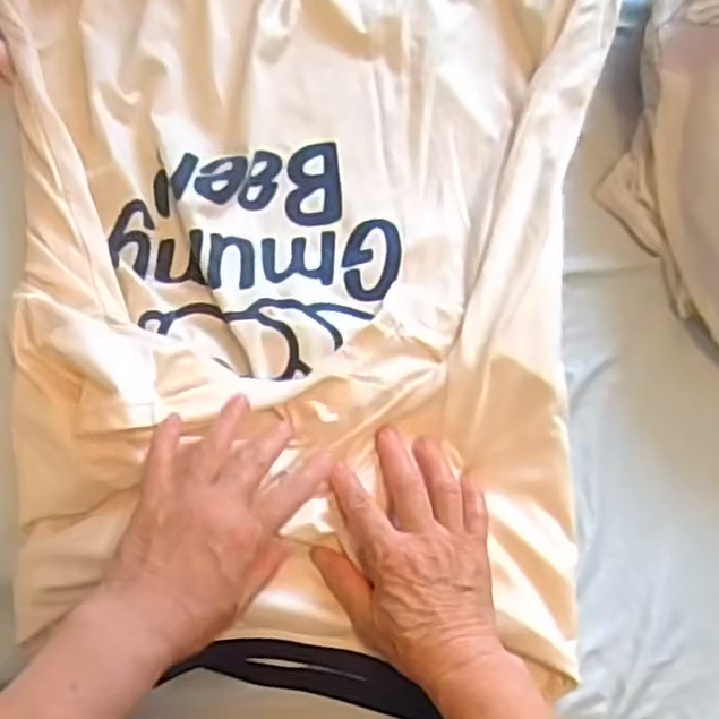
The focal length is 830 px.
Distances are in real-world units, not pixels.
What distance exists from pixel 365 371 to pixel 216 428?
0.116 meters

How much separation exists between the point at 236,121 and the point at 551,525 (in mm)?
348

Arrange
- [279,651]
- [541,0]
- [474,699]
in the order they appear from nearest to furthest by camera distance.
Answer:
1. [474,699]
2. [279,651]
3. [541,0]

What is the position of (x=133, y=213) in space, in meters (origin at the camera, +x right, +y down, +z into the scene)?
(-0.150, -0.093, 0.554)

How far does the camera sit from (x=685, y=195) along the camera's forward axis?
60.3 centimetres

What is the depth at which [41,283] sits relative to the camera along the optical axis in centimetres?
51.2

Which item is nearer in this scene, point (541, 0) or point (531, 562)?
point (531, 562)

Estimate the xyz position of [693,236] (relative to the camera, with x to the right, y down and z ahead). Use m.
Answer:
(0.219, -0.077, 0.600)

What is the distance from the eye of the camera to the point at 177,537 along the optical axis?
43.0 cm

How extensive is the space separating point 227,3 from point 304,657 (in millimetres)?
448

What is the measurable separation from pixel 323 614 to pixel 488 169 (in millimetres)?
333

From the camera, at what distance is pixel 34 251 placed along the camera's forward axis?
0.520 metres

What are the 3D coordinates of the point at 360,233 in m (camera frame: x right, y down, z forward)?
(-0.002, -0.083, 0.598)

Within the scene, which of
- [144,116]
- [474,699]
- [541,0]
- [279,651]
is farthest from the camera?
[541,0]

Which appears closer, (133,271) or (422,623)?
(422,623)

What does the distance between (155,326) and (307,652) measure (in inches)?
9.13

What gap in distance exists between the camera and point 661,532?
583mm

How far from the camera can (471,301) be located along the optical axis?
1.900 ft

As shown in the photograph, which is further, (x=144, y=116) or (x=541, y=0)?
(x=541, y=0)

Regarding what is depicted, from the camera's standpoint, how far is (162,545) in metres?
0.427

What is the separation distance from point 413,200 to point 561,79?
0.131 meters

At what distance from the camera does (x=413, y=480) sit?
0.519 metres

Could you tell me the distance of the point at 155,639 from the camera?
390 mm
